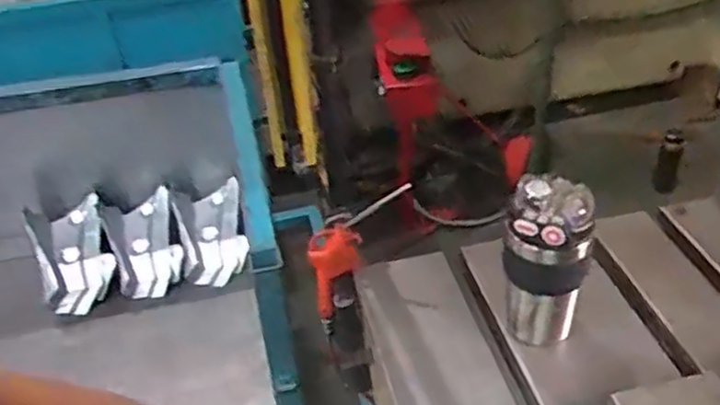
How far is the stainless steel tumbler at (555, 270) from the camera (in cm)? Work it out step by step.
Edges: (551, 173), (537, 346)
True size ~ 17.8 cm
Size in pixels = sqrt((551 - 537)**2 + (346 - 173)**2) = 174 px
Focal length ~ 700 px
Distance = focal length * true size / size in pixels = 700 * 17.8 / 174 = 71.6 cm
